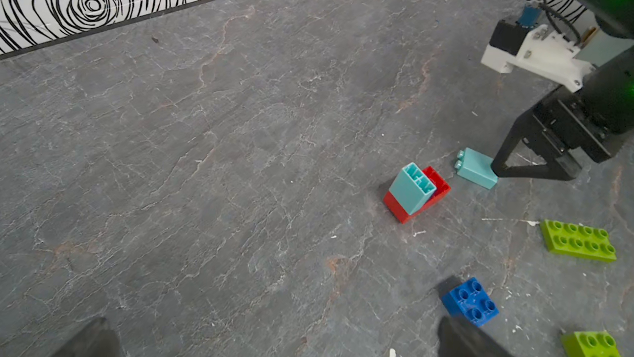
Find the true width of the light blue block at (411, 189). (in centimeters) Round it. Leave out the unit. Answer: 4
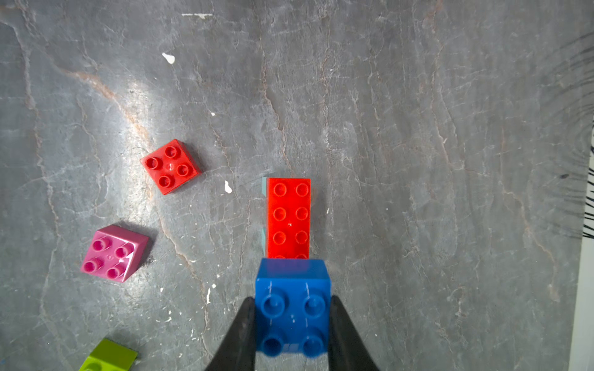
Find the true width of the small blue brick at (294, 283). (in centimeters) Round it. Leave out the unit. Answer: 3
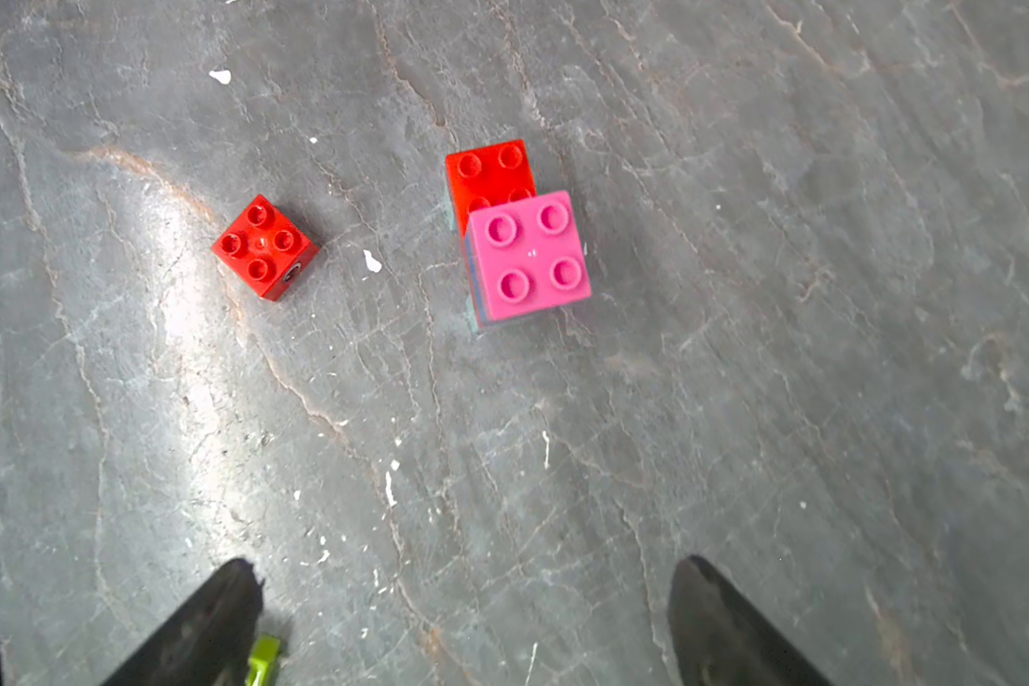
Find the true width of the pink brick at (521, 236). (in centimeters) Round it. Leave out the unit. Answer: 3
